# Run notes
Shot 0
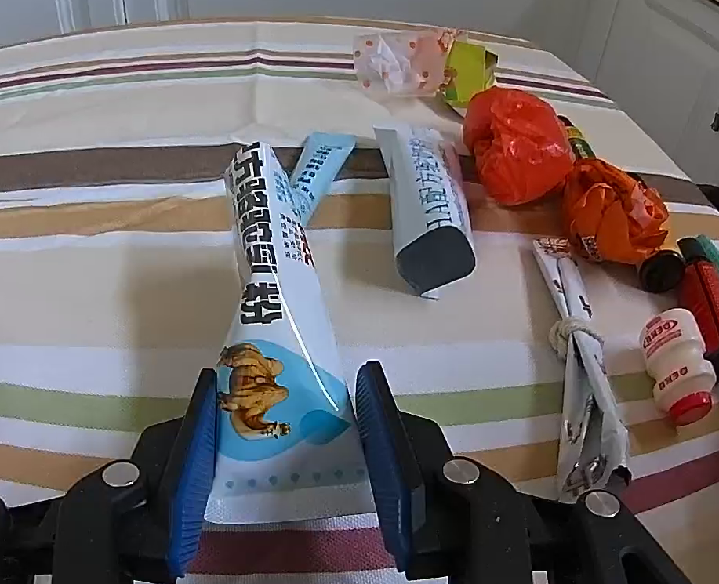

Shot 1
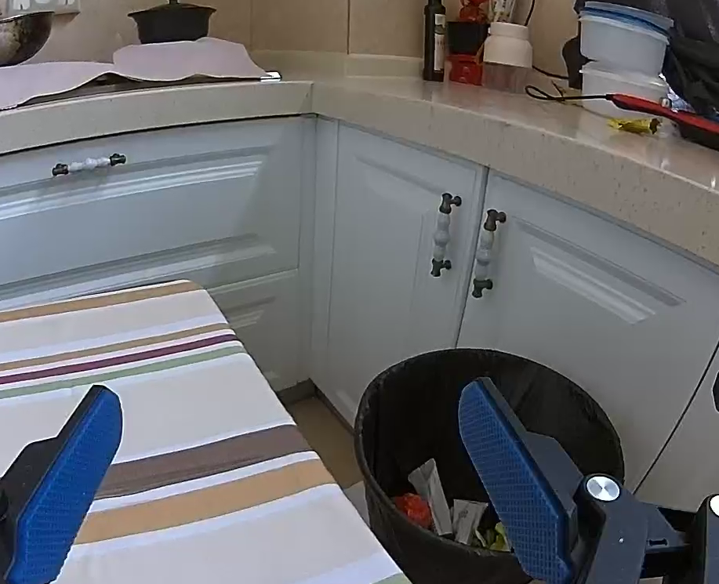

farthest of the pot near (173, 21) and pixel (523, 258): the pot near (173, 21)
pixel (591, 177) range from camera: 43.0 centimeters
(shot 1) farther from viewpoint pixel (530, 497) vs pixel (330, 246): pixel (330, 246)
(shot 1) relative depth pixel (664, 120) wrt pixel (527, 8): -26.0 centimeters
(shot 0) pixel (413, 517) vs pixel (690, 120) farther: pixel (690, 120)
